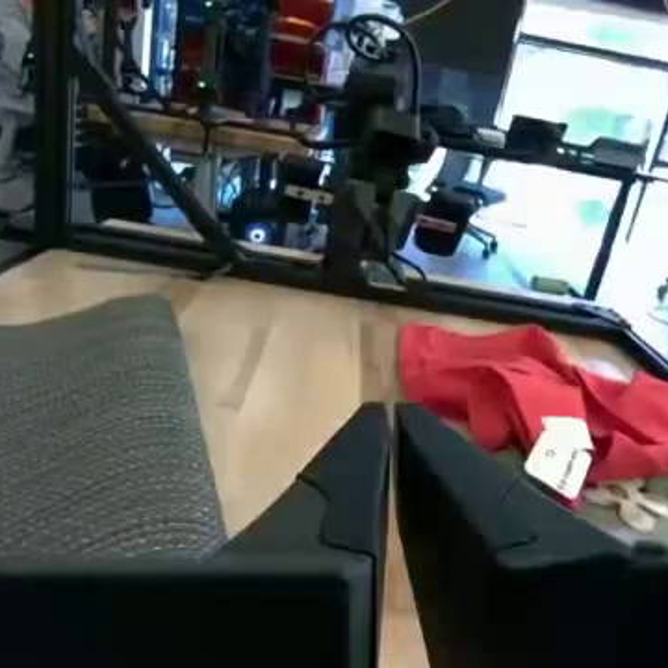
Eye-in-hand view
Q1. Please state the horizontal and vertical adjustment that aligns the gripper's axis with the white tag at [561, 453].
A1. Translate 13.4 centimetres right and 16.3 centimetres down.

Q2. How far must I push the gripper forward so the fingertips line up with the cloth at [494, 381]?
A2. Approx. 33.4 centimetres.

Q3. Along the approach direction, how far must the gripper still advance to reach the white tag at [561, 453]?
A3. Close to 25.9 centimetres.

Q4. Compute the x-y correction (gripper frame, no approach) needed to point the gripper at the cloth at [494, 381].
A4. Go 10.3 centimetres right and 14.4 centimetres down.

